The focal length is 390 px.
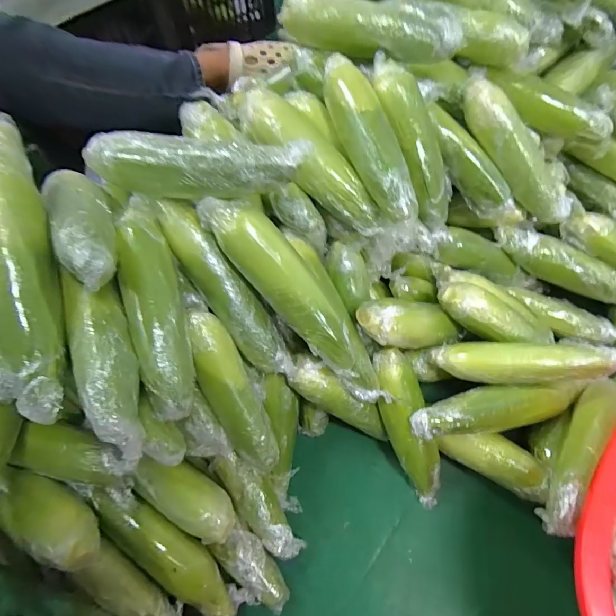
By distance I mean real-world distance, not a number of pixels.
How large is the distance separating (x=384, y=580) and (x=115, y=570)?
1.006ft

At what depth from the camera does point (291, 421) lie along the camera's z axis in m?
0.511

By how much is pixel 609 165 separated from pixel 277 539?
0.711 meters

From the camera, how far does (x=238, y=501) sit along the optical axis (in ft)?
1.546

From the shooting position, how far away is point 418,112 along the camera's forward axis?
1.505 ft

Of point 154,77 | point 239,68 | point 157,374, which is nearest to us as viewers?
point 157,374

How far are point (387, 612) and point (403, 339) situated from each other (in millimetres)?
325

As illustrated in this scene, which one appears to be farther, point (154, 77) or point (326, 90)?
point (154, 77)

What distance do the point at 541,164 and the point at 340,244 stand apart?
0.998 ft

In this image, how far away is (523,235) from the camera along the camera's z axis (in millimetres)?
553

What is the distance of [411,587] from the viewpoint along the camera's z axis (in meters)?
0.464

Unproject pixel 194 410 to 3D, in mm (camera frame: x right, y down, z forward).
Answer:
(-119, 109, 414)

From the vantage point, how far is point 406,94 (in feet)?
1.487

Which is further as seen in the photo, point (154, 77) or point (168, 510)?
point (154, 77)

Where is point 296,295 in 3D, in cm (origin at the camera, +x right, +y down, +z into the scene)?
(-1.1, -1.3, 39.4)

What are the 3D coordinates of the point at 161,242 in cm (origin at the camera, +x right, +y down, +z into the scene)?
(-14.6, -6.5, 39.8)

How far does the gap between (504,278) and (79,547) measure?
2.044 ft

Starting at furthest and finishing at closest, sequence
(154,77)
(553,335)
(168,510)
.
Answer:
(154,77)
(553,335)
(168,510)

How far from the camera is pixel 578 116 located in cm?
53.2

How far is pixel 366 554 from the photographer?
48.1cm

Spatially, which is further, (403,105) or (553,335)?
(553,335)

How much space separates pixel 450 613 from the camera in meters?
0.447

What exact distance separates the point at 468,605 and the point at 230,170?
549 millimetres
